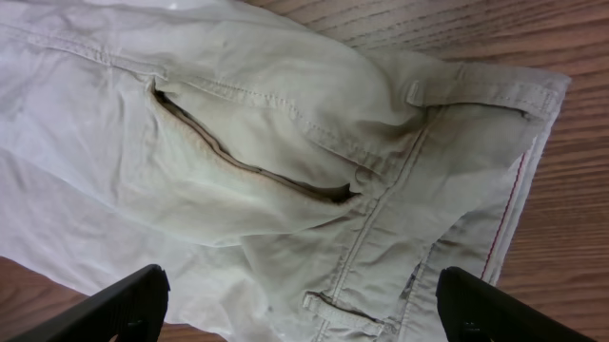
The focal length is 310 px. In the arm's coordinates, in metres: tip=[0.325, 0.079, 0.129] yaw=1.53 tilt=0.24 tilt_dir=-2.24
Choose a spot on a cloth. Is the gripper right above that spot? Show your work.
Cloth: at (257, 157)
Spot straight below the gripper: (337, 171)
Gap right in the picture ~ -0.056 m
Gap up in the picture ~ 0.007 m
Picture right, in the arm's axes = (cos(yaw), sin(yaw)) = (cos(1.53), sin(1.53)) = (0.041, 0.999)
Picture up, in the arm's axes = (-sin(yaw), cos(yaw)) = (-0.999, 0.041)
Move = gap right * picture right + gap up * picture up = -0.056 * (0.041, 0.999) + 0.007 * (-0.999, 0.041) = (-0.009, -0.056) m
Target = tip + move = (0.325, 0.079) + (-0.009, -0.056) = (0.316, 0.023) m
Length of the move = sqrt((-0.009)**2 + (-0.056)**2) = 0.057 m
Lined up (within 0.02 m)? 0.057 >= 0.02, so no
